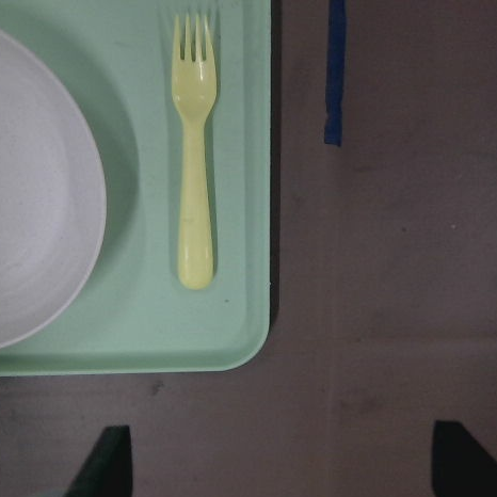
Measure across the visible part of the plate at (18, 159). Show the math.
Real size ≈ 18.4 cm
Opposite edges: (2, 31), (2, 346)
Size in pixels = 346 - 31 = 315 px
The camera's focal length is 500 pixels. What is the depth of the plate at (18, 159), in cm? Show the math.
Distance = focal length × real size / size in pixels = 500 × 18.4 / 315 = 29.2 cm
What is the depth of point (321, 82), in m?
0.286
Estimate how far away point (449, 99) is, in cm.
28.9
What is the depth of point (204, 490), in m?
0.368
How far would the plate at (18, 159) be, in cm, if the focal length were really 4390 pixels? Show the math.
Distance = focal length × real size / size in pixels = 4390 × 18.4 / 315 = 256.4 cm
